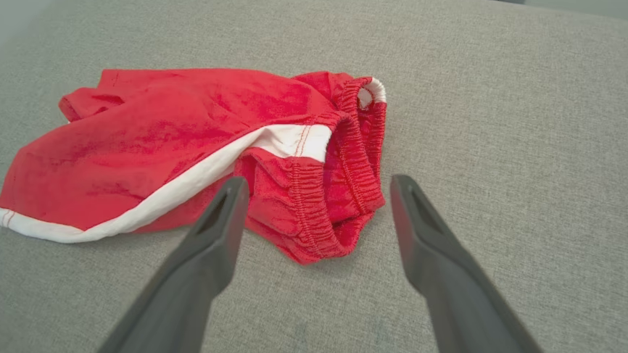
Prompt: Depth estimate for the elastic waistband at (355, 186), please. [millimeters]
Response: 229mm

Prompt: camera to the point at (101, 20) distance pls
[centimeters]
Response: 43.0cm

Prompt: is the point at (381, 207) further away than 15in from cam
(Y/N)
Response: N

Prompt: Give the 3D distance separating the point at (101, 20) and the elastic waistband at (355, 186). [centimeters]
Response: 41.2cm

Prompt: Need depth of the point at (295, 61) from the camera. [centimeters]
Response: 34.6cm

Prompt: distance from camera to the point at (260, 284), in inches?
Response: 9.8in

